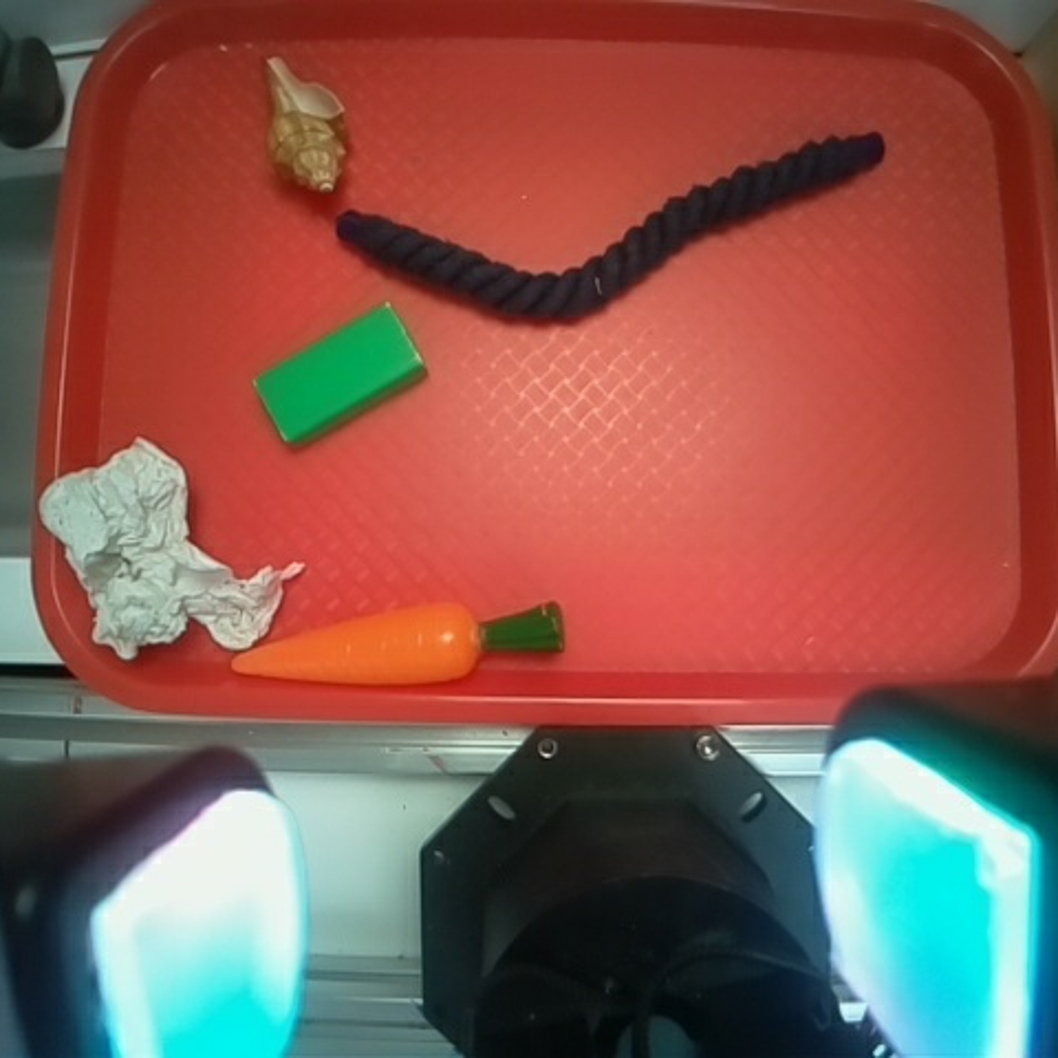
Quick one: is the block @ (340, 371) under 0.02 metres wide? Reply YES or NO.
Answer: NO
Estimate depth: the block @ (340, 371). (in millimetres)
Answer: 281 millimetres
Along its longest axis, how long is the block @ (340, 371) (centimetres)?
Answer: 6.2 centimetres
